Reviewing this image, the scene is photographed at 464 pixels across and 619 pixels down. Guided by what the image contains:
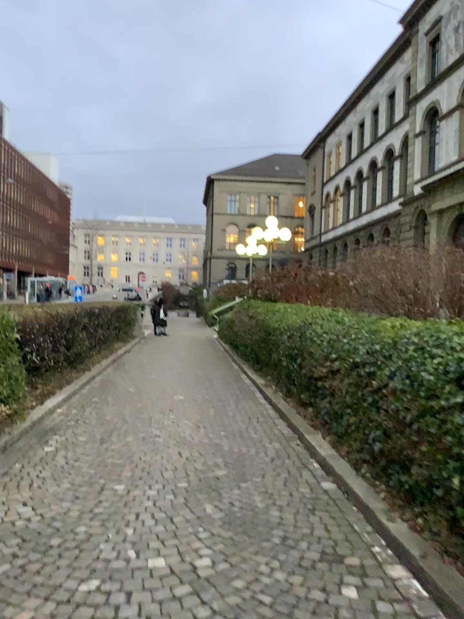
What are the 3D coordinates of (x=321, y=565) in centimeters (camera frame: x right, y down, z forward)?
(50, 144, 280)

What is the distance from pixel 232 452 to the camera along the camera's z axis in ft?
15.7

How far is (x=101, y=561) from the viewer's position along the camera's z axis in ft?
9.21

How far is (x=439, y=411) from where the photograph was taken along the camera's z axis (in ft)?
10.7

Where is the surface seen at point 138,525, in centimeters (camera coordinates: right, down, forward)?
(-59, 141, 325)

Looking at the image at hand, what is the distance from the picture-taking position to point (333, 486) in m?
4.00

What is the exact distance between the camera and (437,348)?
3.76 meters

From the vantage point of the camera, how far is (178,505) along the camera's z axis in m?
3.56

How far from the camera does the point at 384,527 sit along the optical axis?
125 inches

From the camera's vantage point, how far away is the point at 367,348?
464 cm

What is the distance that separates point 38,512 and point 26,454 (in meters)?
1.41

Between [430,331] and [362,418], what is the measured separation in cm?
93

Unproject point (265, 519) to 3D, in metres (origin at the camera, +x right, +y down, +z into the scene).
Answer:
(0.23, 1.43, 3.36)

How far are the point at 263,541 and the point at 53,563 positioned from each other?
1.19 meters

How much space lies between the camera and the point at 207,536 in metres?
3.10
